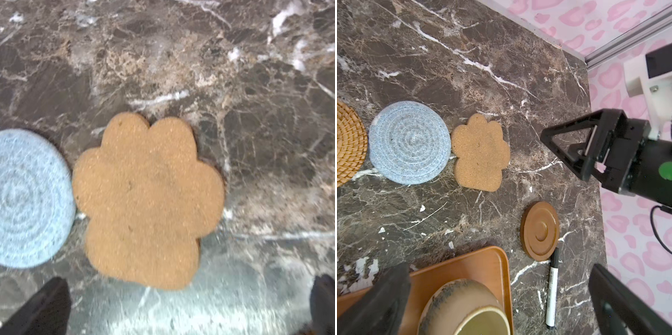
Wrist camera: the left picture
gripper aperture needed for the paw-shaped cork coaster near (x=149, y=200)? I need it in inches.

4.6 in

Q: distance between the paw-shaped cork coaster near (x=149, y=200) and the light-blue woven coaster near (x=19, y=198)? I need it in inches.

4.4 in

